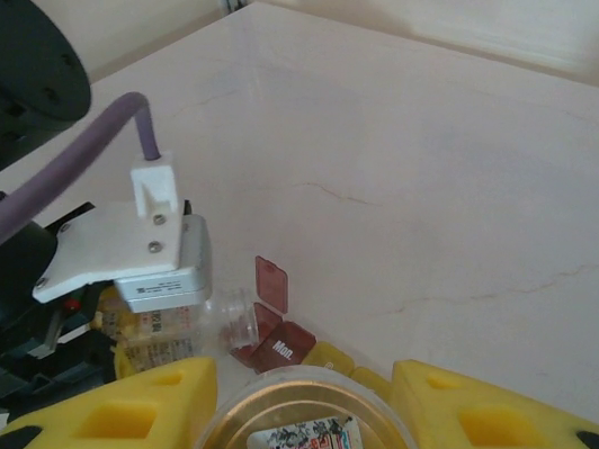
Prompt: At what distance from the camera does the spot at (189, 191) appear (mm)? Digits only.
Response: 437

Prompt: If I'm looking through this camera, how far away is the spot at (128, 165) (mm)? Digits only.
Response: 479

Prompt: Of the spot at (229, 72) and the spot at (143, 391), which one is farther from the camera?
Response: spot at (229, 72)

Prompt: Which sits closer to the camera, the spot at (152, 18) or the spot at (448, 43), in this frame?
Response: spot at (448, 43)

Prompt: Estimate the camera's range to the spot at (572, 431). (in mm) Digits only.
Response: 64

